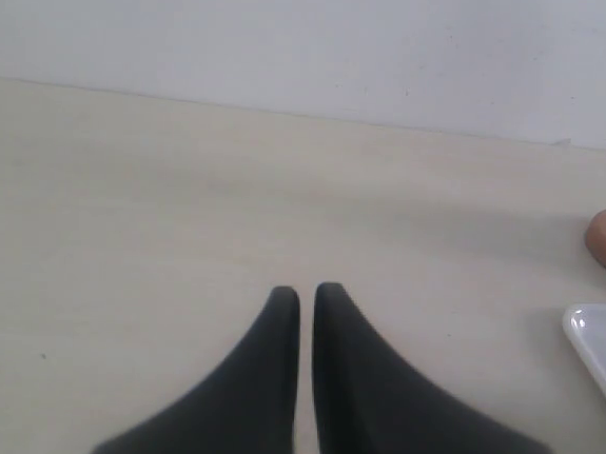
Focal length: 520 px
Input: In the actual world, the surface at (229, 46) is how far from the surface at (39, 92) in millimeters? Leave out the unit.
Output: 249
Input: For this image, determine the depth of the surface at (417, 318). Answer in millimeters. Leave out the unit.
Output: 397
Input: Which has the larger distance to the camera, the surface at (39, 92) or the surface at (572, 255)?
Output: surface at (39, 92)
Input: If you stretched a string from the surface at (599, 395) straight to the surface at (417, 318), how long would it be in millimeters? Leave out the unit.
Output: 127
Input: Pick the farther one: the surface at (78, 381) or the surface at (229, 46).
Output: surface at (229, 46)
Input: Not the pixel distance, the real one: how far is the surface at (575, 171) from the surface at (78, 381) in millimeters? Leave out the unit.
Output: 606
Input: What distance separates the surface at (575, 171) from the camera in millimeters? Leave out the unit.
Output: 654
